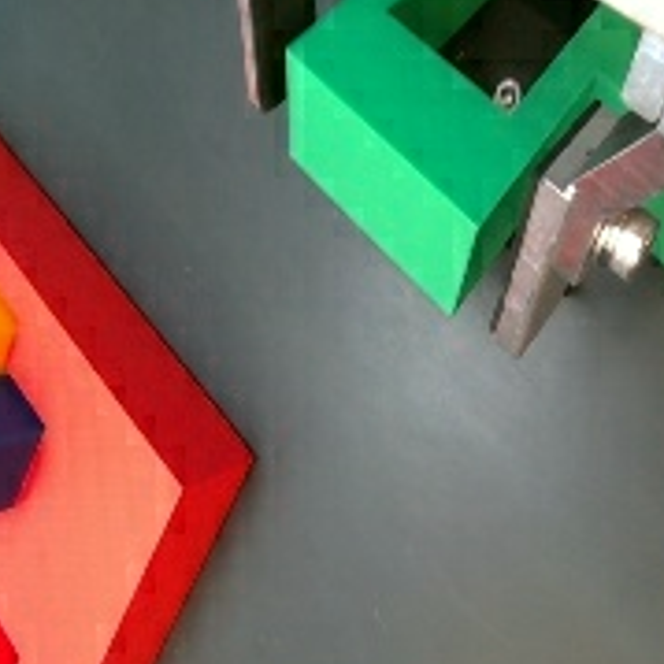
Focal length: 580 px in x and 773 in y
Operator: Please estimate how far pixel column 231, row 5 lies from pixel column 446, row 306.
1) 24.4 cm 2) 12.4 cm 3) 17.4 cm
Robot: 3
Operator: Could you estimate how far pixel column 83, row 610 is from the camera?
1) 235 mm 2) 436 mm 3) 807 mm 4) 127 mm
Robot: 1
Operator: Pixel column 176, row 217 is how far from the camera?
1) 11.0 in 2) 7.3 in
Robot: 1
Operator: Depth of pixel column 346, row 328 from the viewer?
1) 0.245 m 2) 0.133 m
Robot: 1
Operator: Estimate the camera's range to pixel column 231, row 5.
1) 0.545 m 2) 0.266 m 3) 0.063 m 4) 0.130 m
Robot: 2
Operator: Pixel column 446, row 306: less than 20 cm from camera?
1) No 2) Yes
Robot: 2
